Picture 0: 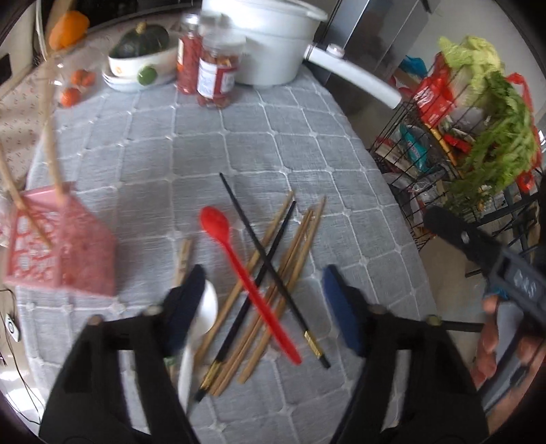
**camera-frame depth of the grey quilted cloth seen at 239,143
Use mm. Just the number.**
274

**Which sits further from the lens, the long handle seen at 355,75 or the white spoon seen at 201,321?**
long handle

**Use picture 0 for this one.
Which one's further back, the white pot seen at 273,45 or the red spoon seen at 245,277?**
white pot

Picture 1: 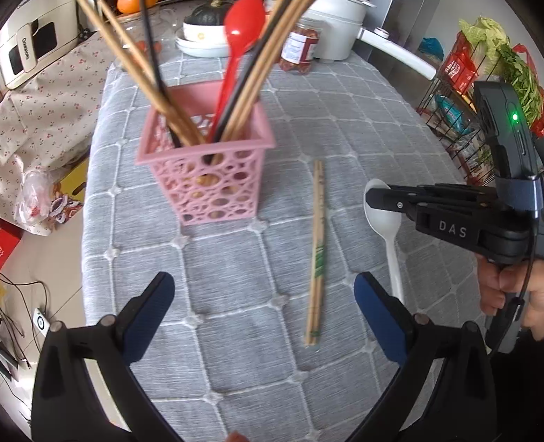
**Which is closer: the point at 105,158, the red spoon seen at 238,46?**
red spoon seen at 238,46

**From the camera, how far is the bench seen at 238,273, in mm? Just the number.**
174

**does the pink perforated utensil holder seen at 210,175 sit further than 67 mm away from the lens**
Yep

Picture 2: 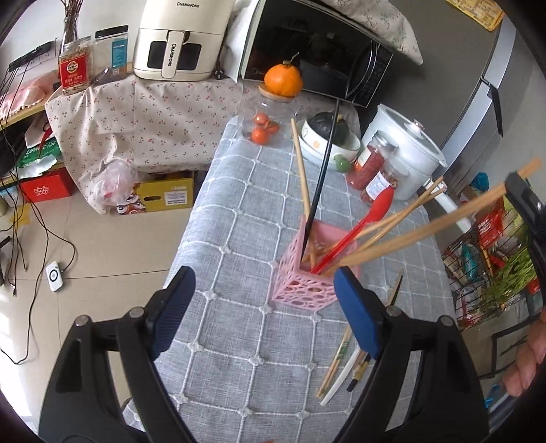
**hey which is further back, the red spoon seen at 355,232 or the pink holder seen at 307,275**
red spoon

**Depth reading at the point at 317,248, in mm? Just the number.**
258

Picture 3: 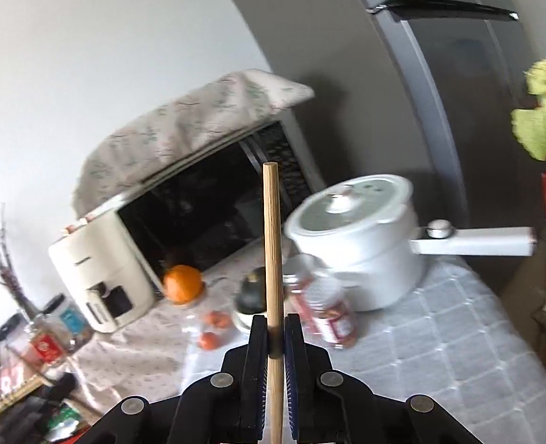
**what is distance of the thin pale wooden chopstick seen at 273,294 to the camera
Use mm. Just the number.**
112

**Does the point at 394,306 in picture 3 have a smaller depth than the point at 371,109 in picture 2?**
Yep

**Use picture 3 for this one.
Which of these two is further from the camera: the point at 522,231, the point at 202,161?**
point at 202,161

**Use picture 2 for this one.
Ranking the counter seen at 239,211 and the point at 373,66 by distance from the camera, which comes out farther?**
point at 373,66

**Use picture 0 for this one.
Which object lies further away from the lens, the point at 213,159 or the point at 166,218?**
point at 213,159

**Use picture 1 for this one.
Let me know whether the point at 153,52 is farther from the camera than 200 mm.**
Nope

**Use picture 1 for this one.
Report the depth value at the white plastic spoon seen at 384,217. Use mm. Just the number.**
177

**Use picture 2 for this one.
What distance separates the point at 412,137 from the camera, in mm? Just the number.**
351

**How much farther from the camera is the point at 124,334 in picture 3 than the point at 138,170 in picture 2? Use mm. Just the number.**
177

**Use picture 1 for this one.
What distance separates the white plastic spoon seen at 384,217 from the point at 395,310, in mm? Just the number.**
124

